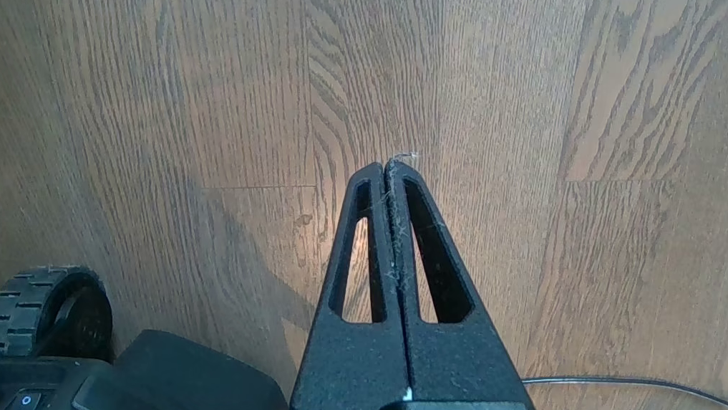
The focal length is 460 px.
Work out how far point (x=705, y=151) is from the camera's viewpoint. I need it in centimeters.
46.7
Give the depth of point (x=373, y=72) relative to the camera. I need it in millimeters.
431
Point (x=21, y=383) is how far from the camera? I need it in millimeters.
343
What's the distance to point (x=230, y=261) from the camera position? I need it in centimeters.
51.8
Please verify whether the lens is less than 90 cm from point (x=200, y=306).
Yes.
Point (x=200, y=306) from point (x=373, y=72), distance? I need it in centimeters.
33.8
